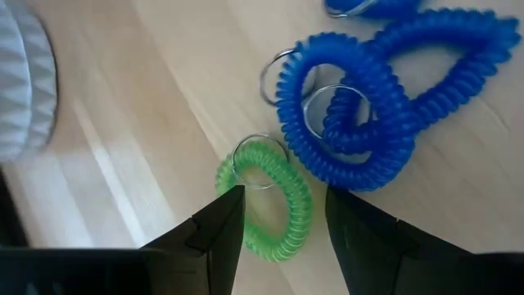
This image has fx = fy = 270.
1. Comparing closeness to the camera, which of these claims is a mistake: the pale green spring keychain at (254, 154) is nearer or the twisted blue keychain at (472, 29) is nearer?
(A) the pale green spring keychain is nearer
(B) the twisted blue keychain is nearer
A
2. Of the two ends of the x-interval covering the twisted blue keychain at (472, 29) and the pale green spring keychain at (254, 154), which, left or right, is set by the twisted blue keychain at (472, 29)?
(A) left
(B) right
B
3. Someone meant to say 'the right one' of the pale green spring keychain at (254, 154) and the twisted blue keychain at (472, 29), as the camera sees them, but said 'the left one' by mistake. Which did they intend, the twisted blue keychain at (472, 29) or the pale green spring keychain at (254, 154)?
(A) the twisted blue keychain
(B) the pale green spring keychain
A
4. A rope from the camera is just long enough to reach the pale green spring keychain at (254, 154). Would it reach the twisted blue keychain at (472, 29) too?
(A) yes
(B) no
A
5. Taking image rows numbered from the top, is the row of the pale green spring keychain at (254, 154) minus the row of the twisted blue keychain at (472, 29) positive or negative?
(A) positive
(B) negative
A
